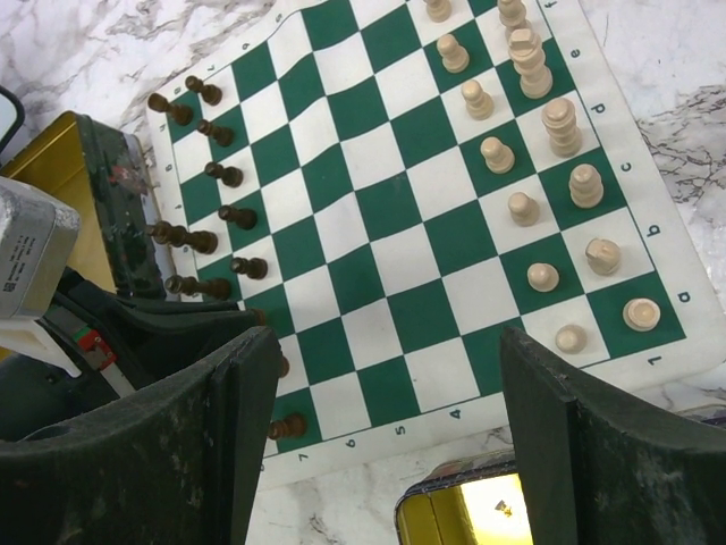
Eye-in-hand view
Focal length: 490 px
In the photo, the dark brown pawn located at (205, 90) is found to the left of the gripper.
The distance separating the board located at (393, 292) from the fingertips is 163 mm.
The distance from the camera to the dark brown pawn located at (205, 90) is 378 mm.
